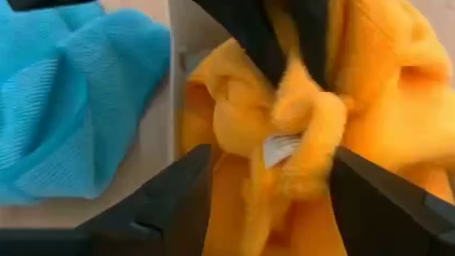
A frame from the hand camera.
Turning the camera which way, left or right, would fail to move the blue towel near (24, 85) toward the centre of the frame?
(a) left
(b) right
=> (b) right
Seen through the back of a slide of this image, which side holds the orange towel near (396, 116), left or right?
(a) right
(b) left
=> (b) left
